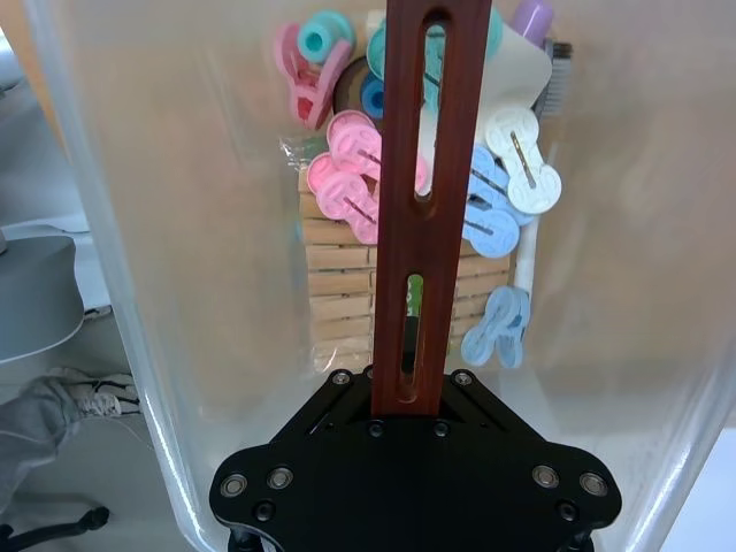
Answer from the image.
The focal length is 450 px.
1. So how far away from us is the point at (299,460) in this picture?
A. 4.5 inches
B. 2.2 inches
A.
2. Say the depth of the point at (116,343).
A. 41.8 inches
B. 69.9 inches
A.
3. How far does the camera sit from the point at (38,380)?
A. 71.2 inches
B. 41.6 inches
B.
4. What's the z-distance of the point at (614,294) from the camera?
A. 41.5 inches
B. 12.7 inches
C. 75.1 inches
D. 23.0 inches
B.
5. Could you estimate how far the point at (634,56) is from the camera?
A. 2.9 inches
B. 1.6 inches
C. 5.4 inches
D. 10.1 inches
D.
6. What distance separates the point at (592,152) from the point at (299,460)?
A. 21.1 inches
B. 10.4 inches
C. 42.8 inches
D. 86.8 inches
B.
